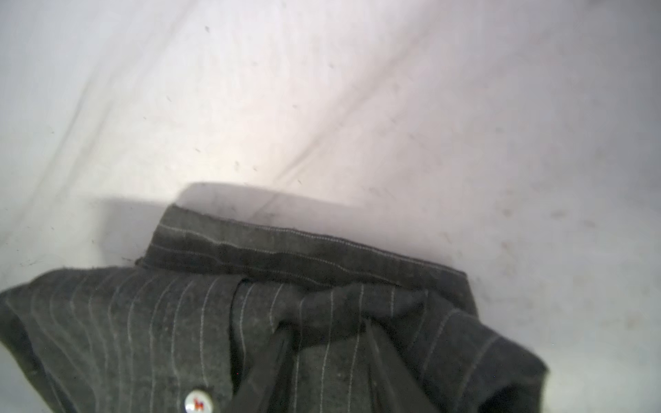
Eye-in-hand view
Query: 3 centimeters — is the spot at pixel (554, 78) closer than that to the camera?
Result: no
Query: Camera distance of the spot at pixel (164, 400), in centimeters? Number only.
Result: 10.3
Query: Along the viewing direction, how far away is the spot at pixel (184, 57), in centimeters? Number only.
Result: 11.9
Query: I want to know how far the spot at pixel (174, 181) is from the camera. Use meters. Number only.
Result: 0.131
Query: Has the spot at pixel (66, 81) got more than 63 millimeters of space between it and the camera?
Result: yes
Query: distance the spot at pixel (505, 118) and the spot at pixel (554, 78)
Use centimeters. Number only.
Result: 1.7
